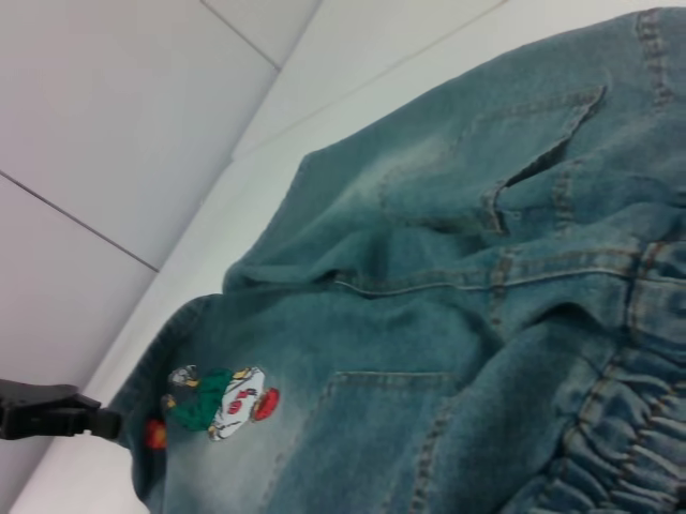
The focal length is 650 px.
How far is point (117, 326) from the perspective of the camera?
0.905 m

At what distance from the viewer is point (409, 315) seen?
1.161ft

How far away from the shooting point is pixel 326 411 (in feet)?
1.232

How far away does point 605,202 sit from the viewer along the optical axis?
0.864ft

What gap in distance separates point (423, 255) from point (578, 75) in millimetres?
126

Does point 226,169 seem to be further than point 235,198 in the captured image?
Yes

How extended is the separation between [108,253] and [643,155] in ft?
2.567

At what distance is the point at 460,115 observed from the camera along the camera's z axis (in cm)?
44.4

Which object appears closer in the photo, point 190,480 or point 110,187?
point 190,480

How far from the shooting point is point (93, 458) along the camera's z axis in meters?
0.669

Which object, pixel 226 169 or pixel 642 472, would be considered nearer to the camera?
pixel 642 472

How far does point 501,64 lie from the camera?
42.1cm

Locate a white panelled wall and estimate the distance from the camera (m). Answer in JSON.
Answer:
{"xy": [106, 129], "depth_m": 0.910}

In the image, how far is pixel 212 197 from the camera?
94.1cm

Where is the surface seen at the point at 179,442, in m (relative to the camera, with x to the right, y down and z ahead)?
(-0.132, 0.143, 0.508)

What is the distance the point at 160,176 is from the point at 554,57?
697 millimetres

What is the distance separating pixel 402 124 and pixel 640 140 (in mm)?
263

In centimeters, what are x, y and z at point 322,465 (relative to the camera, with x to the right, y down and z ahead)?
(-1.4, 10.9, 34.4)
